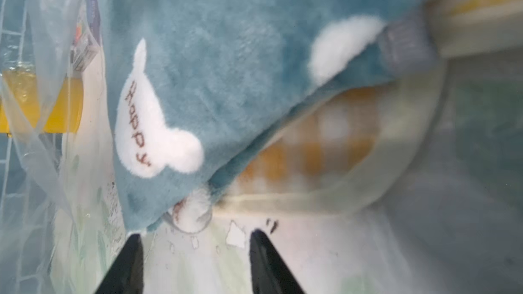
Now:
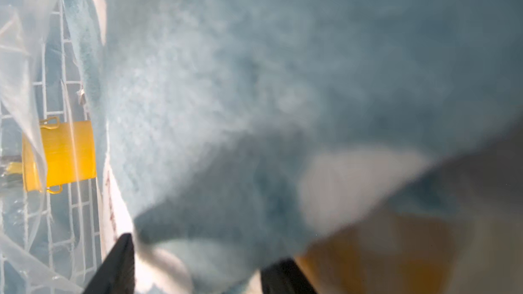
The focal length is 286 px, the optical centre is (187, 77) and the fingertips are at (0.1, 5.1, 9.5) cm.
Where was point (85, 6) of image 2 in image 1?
out of view
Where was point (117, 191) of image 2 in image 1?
[149, 91]
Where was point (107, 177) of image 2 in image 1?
[130, 88]
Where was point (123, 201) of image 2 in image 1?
[155, 97]
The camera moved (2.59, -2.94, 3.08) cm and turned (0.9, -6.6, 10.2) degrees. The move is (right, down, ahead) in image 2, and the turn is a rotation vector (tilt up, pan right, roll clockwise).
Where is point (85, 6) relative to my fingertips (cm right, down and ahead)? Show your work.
In image 1: out of view, so can't triangulate
Depth by eye ≈ 11.9 cm
Right of the camera ≈ -4.2 cm
Down from the camera ≈ -2.8 cm
Offset = (right, down, depth) - fingertips = (-4.2, -2.8, 11.9) - (0.1, 5.1, 9.5) = (-4.3, -7.9, 2.4) cm
Between the fingers? no
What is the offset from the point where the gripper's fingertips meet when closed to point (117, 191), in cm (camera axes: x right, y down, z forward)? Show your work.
In image 1: (149, 91)
Lens distortion: small
Without the rotation = (149, 91) rotated by (-0.9, 6.6, -10.2) degrees = (185, 99)
Disparity in y = 99 - 191 = -92 px
Pixels from centre = 99 - 77 = 22 px
Depth = (focal length · move down - pixels from centre · move ahead) / disparity = (286 · (-2.94) - 22 · 3.08) / (-92) = (-840.84 - 67.76) / (-92) = -908.6 / (-92) = 9.9 cm
Right of the camera ≈ -2.4 cm
Down from the camera ≈ 3.7 cm
Offset = (right, down, depth) - fingertips = (-2.4, 3.7, 9.9) - (0.1, 5.1, 9.5) = (-2.5, -1.4, 0.4) cm
Between the fingers? maybe
